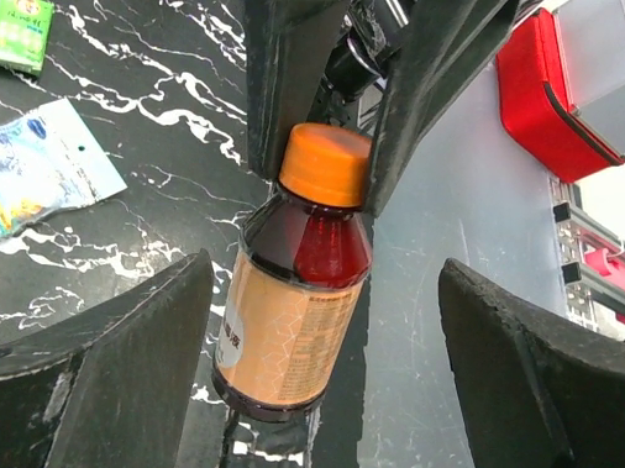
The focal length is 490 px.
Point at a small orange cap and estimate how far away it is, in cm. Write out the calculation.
Position in the image: (325, 164)
Edges: (285, 155), (364, 173)
Span in the image = √((364 - 285)² + (173 - 155)²) = 81 px
Real span ≈ 2.4 cm
Distance from the camera = focal length · real span / span in the image = 490 · 2.4 / 81 = 14.5 cm
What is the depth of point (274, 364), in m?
0.156
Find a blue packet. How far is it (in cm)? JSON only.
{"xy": [29, 168], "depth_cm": 31.7}
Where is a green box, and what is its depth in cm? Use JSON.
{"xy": [22, 16], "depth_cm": 34.3}
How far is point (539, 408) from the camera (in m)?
0.077
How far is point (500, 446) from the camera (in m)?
0.094
